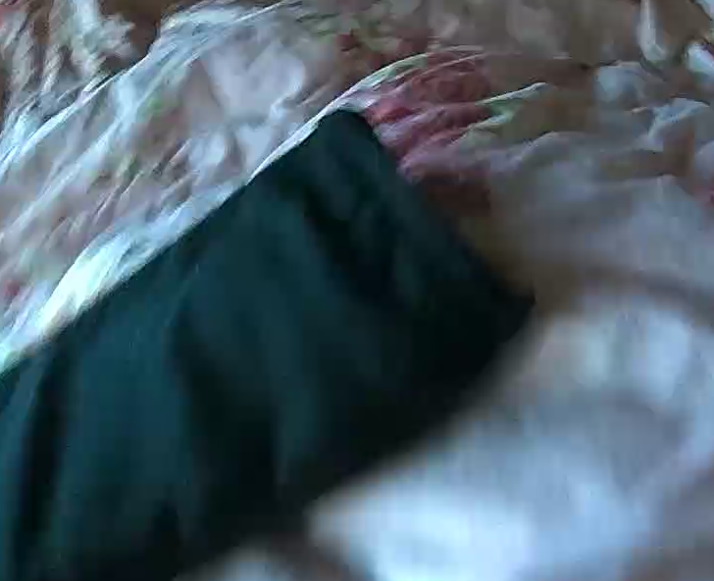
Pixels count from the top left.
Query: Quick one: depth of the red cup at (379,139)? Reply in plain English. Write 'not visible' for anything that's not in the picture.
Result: not visible
Query: Depth to the surface at (288,533), please. Reply in plain English.
Result: The depth is 157 mm.
Query: Where in the image do you see the quilt, and how far from the camera (in mm)? Write 'not visible' for anything that's not in the picture.
Result: (594,496), 122 mm
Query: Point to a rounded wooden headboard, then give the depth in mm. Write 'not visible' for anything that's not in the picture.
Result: not visible
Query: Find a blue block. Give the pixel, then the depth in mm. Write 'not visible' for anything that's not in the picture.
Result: not visible
Query: Out of the surface at (32,104) and the surface at (348,313), which one is the farther away? Reply in plain English.
Result: I'd go with the surface at (32,104).
